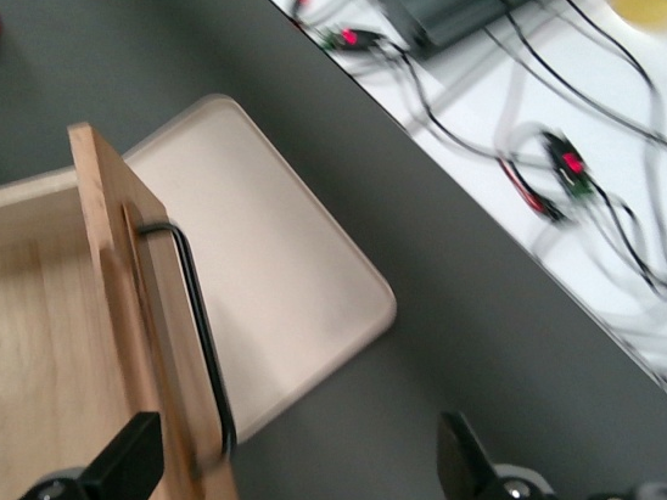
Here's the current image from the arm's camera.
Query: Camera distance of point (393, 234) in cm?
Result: 59.0 centimeters
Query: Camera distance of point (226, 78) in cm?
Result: 65.3 centimeters
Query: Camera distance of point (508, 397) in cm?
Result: 53.7 centimeters
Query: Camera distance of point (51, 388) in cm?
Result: 30.2 centimeters
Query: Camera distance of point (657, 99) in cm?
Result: 62.7 centimeters
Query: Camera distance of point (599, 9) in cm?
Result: 66.4 centimeters
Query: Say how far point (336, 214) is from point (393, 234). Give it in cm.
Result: 7.6 centimeters
